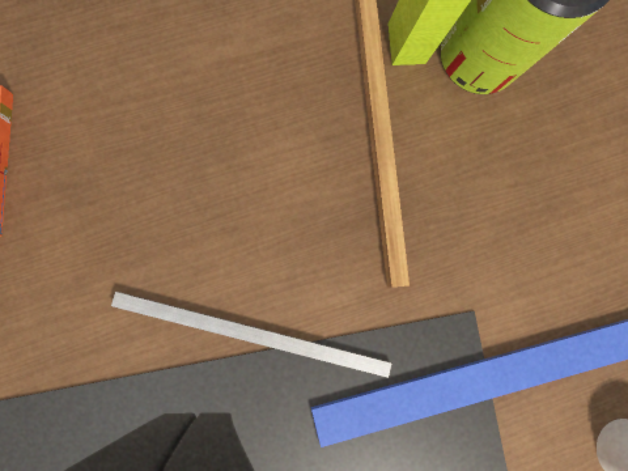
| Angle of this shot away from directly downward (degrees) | 8 |
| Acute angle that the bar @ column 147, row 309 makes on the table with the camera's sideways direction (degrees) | 15 |
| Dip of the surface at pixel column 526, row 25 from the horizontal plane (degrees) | 90 |
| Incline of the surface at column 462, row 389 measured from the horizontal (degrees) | 0 |
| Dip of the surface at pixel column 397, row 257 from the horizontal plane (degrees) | 0 |
